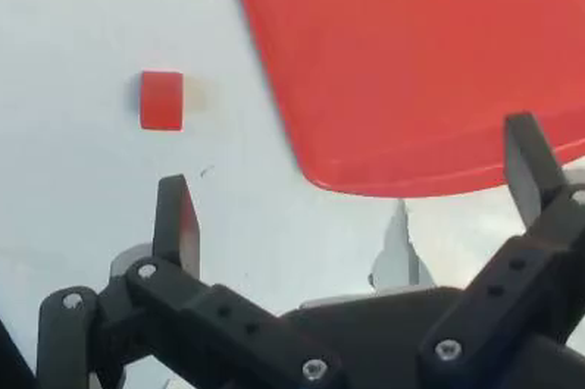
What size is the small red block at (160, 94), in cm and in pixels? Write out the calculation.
Real span ≈ 4.0 cm
Endpoints: (160, 71), (160, 129)
Apparent span = 129 − 71 = 58 px
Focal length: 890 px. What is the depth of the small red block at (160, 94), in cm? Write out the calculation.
Distance from the camera = focal length × real span / apparent span = 890 × 4.0 / 58 = 61.4 cm
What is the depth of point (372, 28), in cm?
58.7
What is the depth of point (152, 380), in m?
0.911
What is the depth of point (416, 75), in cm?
61.6
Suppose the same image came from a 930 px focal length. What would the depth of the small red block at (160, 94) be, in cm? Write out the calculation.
Distance from the camera = focal length × real span / apparent span = 930 × 4.0 / 58 = 64.1 cm
